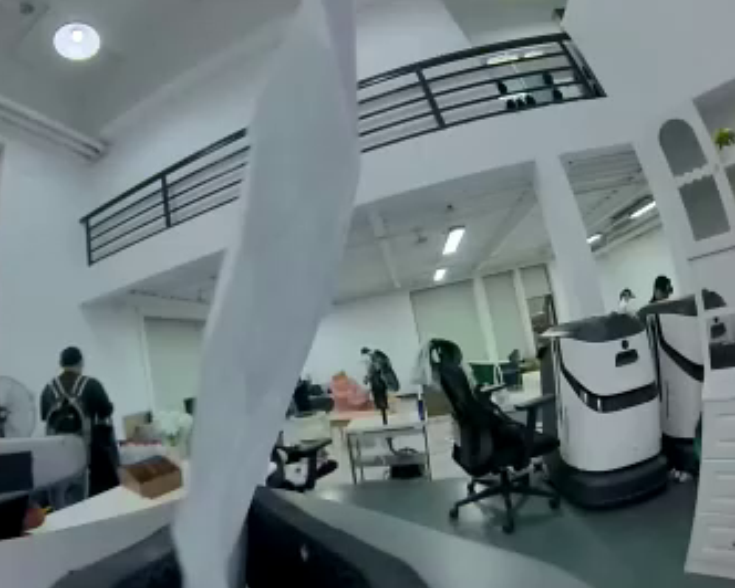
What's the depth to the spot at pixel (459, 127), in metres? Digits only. 2.947
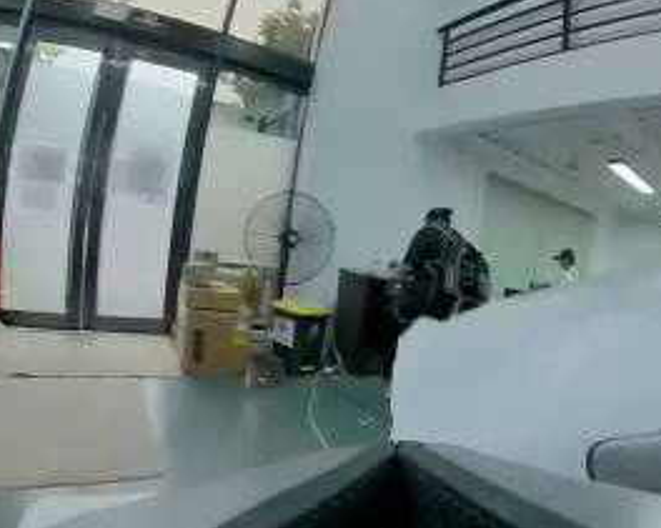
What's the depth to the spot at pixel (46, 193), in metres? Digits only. 2.769
